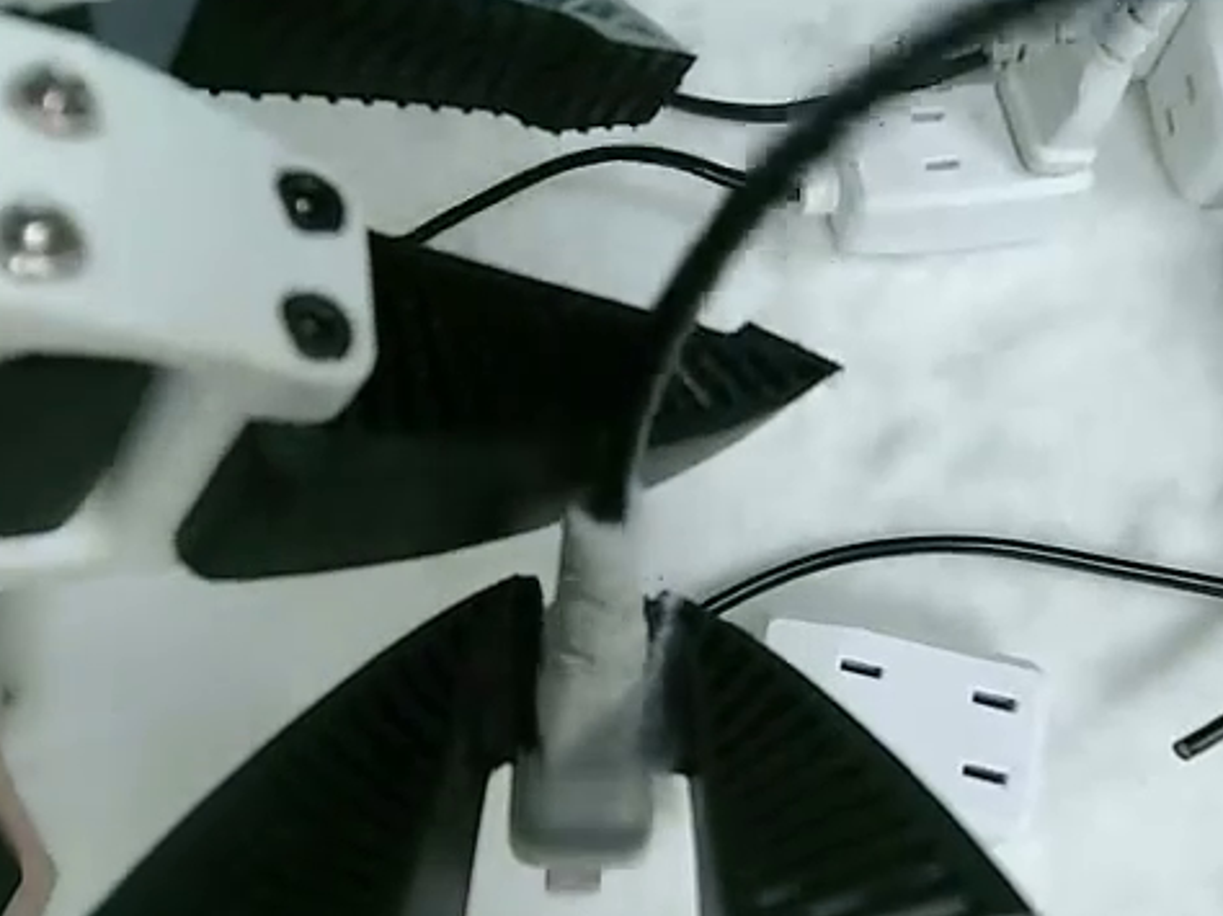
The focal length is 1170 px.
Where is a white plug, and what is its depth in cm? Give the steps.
Location: (935, 179)
Edges: (950, 90), (964, 249)
Size in pixels = √((964 − 950)² + (249 − 90)²) = 160 px
Actual size ≈ 3.4 cm
Distance = focal length × actual size ÷ size in pixels = 1170 × 3.4 ÷ 160 = 24.9 cm
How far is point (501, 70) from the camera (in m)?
0.114
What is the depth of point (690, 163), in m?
0.254
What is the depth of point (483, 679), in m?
0.114
